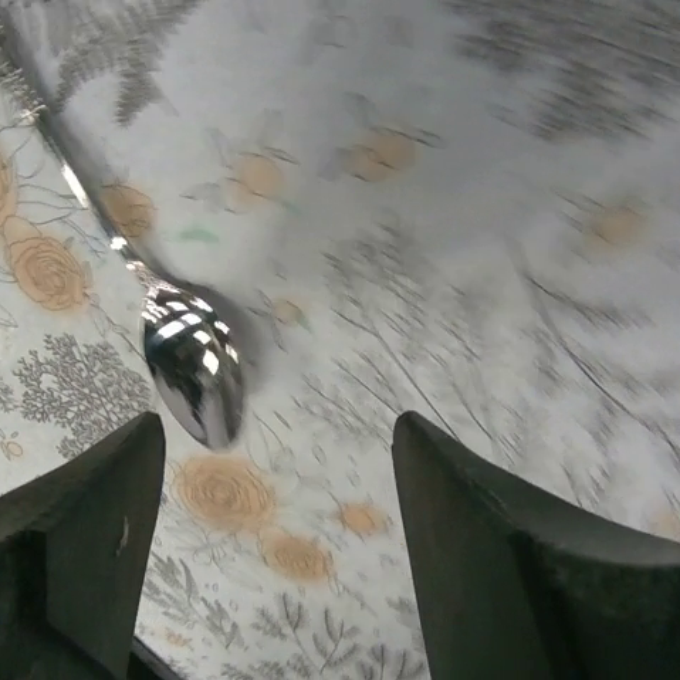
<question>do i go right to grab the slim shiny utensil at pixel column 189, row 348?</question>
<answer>Nope</answer>
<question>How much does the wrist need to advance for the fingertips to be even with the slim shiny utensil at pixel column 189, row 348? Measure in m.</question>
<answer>I'd say 0.038 meters.</answer>
